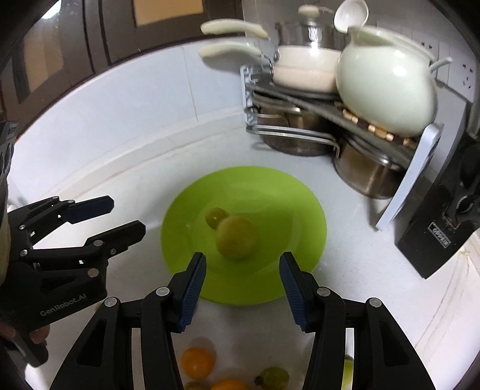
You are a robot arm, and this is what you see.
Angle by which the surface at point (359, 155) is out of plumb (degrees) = 11
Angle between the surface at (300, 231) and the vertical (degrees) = 69
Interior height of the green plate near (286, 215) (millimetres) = 16
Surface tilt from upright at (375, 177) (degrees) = 4
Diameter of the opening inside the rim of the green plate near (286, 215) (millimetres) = 200
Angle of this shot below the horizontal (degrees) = 45
